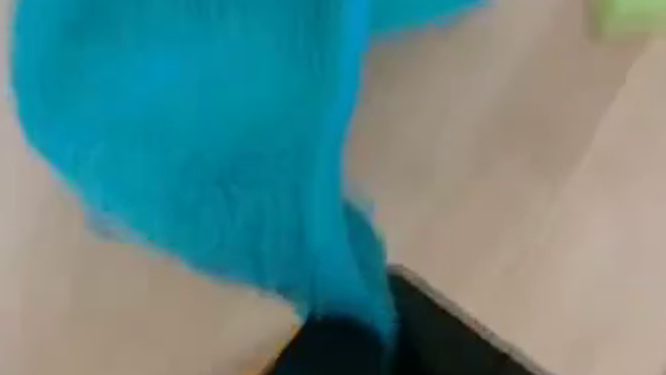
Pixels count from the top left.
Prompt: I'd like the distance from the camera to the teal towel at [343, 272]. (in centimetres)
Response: The teal towel at [343, 272] sits about 9.5 centimetres away.

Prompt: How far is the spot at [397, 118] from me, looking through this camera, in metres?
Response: It's about 0.258 metres away.

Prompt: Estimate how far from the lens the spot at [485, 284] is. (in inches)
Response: About 10.7 inches from the camera.

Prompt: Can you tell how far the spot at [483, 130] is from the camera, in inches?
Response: Its depth is about 10.6 inches.

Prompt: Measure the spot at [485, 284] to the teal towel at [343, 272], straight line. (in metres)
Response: Estimated: 0.188 metres.

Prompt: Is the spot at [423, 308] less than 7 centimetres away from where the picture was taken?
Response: No.

